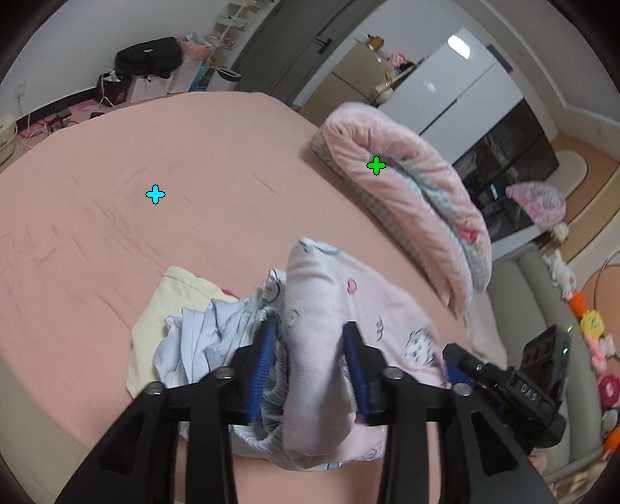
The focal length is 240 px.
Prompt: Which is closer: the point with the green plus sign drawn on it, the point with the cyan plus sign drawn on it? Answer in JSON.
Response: {"answer": "point with the cyan plus sign drawn on it"}

